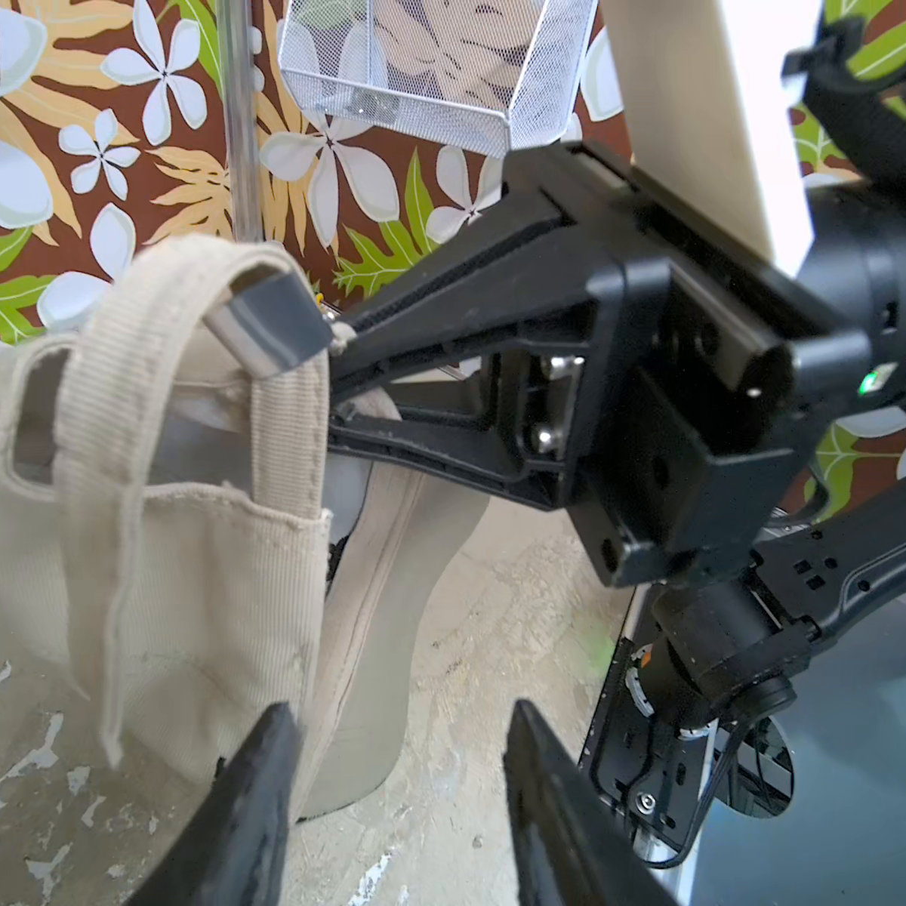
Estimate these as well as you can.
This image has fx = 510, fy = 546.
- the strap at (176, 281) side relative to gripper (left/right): left
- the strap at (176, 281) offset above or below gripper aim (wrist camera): 72 millimeters up
